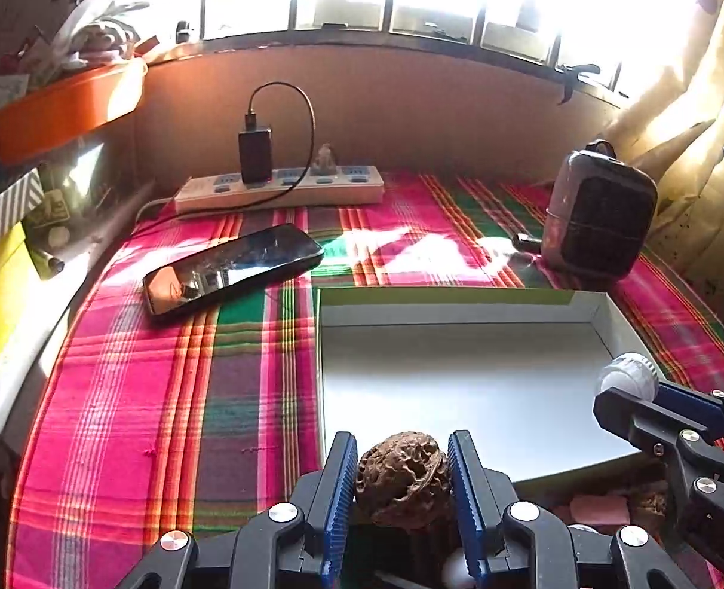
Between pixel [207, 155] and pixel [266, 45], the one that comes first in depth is pixel [266, 45].
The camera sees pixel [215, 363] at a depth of 23.6 centimetres.
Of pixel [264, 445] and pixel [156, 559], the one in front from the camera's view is pixel [156, 559].
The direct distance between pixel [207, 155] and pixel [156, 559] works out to 58.8 centimetres.
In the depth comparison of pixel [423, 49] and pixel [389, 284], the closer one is pixel [389, 284].
